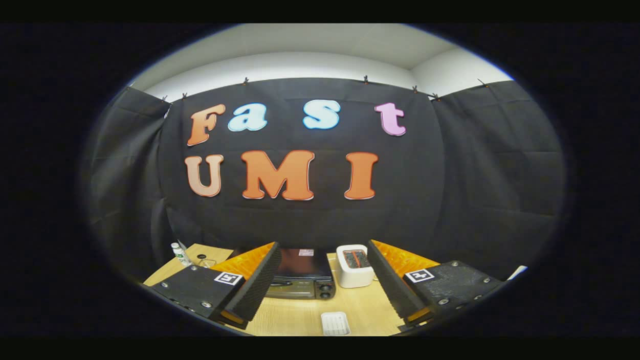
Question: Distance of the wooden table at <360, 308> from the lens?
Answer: Around 15.2 in

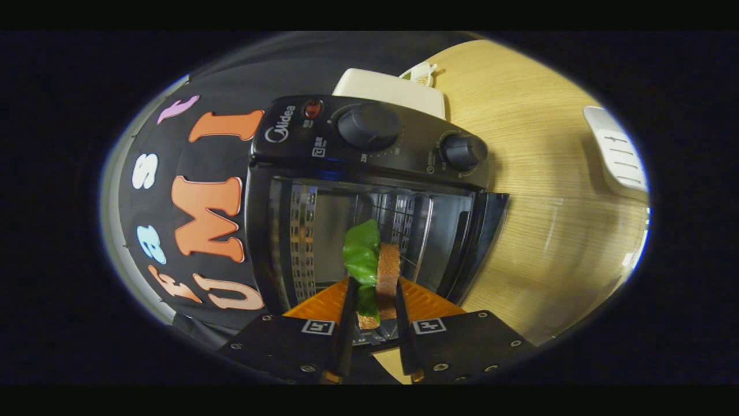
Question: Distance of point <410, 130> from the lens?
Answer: Around 4.6 in

